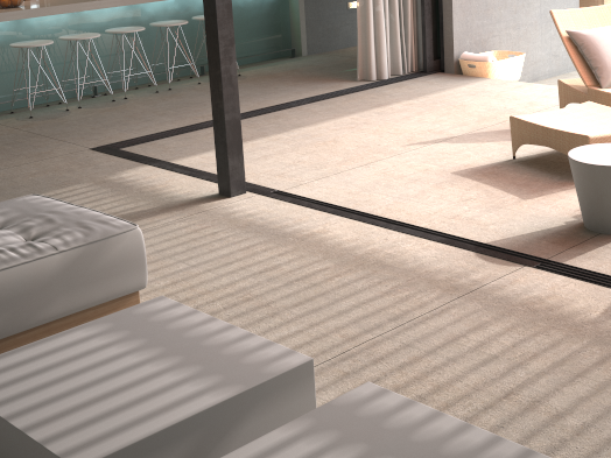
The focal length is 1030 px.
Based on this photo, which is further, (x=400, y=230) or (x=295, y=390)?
(x=400, y=230)

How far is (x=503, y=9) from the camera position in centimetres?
1029

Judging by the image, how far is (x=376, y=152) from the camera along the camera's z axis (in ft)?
23.8

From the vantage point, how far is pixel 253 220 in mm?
5876

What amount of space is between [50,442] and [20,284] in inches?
48.8

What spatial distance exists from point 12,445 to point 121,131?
5236mm

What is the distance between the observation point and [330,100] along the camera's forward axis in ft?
29.8

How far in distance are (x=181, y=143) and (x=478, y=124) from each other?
229 cm

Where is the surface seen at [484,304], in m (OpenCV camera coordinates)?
(0.78, 0.33, 4.53)

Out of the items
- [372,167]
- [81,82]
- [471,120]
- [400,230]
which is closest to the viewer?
[400,230]

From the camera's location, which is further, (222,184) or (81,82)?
(81,82)

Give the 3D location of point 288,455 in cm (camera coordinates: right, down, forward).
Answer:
(-4, 63, 300)

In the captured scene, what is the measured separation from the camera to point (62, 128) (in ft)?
28.1

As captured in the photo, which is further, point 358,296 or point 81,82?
point 81,82

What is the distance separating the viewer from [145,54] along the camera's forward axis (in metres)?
9.74

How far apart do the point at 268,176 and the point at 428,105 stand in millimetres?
2341

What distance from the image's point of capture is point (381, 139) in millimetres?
7606

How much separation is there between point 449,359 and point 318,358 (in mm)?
514

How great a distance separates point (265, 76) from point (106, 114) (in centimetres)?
198

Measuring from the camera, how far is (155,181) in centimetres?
681

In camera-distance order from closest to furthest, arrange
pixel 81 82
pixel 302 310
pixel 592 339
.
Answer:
pixel 592 339 < pixel 302 310 < pixel 81 82

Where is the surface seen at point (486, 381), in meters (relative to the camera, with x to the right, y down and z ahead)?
(0.67, 0.56, 3.86)

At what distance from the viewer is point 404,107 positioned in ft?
28.3
